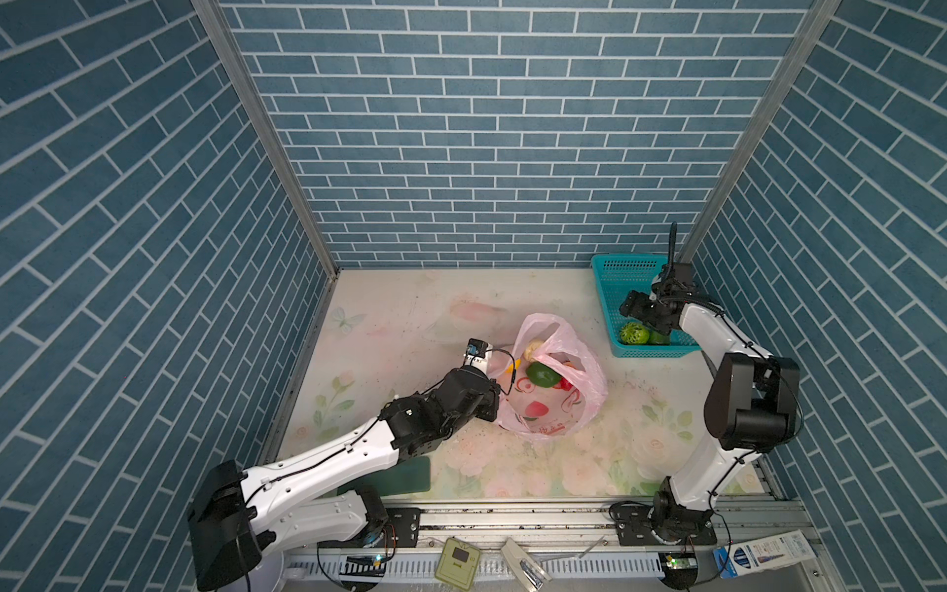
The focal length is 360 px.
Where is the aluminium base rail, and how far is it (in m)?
(759, 542), 0.721 m
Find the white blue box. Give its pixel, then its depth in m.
(787, 548), 0.718 m
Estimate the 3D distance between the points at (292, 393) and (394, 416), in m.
0.622
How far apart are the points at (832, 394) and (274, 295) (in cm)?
127.1
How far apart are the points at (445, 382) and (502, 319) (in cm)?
57.7
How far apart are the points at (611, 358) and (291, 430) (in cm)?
85.3
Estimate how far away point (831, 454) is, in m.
0.717
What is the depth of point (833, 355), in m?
0.706
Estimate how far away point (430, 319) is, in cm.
111.1
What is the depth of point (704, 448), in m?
0.576
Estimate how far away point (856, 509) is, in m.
0.668
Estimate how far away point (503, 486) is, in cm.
81.0
